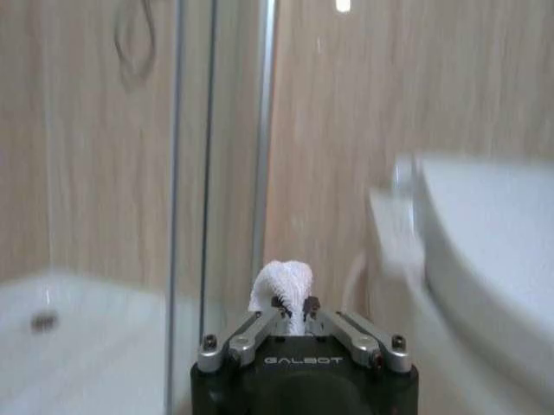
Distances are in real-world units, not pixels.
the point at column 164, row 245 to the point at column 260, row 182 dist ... 0.37 m.
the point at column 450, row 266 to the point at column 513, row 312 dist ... 0.08 m.
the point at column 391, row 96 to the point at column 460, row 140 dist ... 0.22 m.
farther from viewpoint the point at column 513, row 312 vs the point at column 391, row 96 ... The point at column 391, row 96.
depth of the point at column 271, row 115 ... 0.91 m.
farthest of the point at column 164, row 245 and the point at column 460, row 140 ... The point at column 164, row 245.
